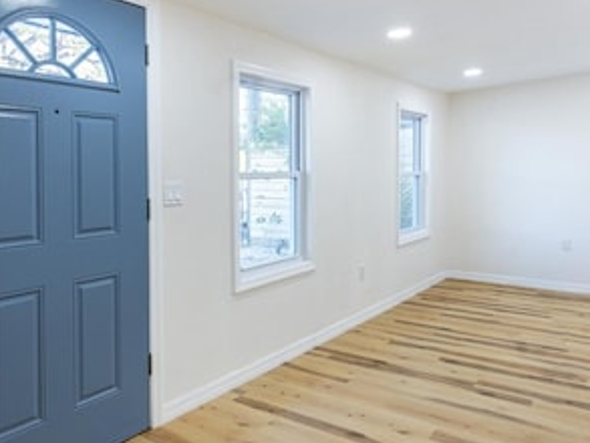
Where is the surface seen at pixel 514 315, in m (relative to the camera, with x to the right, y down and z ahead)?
(2.07, 0.88, 5.12)

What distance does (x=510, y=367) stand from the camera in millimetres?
3766

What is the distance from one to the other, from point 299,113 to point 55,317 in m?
2.41

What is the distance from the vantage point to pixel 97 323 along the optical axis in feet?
8.55

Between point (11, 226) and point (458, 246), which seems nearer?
point (11, 226)

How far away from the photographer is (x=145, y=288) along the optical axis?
2.84 m

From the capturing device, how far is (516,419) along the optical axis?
2971 mm

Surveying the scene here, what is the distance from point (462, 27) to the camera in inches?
144

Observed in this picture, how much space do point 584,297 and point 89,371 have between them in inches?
205

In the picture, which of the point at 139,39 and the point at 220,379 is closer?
the point at 139,39

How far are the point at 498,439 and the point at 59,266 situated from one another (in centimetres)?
232

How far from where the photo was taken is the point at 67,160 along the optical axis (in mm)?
2408

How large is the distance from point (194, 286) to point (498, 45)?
120 inches

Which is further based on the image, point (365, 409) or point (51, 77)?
point (365, 409)

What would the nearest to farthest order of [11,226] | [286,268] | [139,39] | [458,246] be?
[11,226]
[139,39]
[286,268]
[458,246]

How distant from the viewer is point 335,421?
2974mm

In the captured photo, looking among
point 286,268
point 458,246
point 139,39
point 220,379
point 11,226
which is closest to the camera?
point 11,226

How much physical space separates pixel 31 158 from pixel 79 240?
1.47 feet

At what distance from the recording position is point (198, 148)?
123 inches

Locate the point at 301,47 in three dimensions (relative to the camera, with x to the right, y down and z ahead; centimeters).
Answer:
(4, -133, 397)

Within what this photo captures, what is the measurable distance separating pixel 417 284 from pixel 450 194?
1.41 meters

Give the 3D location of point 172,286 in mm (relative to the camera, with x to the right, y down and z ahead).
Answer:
(-705, 366, 3009)

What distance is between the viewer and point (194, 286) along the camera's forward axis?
316 cm
